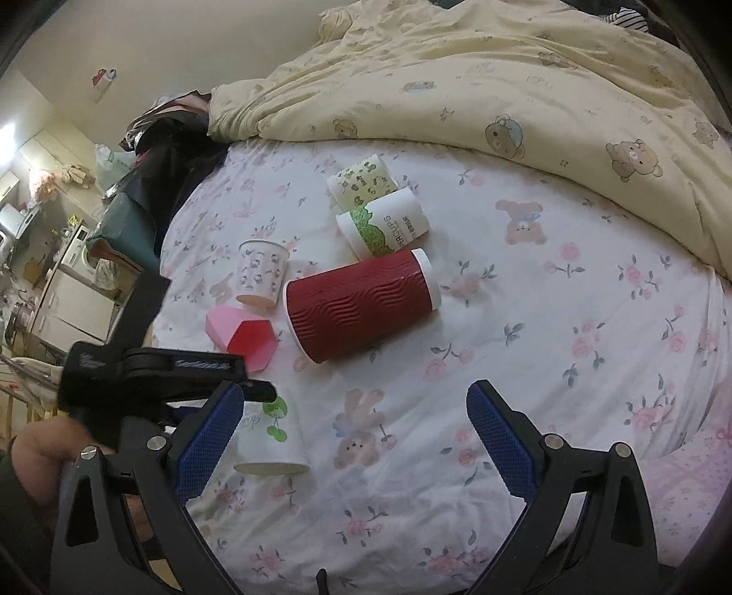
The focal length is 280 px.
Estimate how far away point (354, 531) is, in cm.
18.4
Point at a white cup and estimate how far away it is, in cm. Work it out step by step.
Position in the image: (265, 259)
Edge pixels: (254, 305), (266, 240)
Size in the image = sqrt((266 - 254)^2 + (305 - 240)^2) = 66 px
Physical size ≈ 8.2 cm
Distance from the camera = focal length * physical size / size in the image = 280 * 8.2 / 66 = 34.8 cm
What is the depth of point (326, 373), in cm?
28.1
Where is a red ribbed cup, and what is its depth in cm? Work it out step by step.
Position in the image: (339, 311)
Edge pixels: (290, 326), (437, 285)
Size in the image = sqrt((437 - 290)^2 + (326 - 285)^2) = 153 px
Physical size ≈ 12.8 cm
Distance from the camera = focal length * physical size / size in the image = 280 * 12.8 / 153 = 23.4 cm
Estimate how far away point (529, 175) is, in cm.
25.8
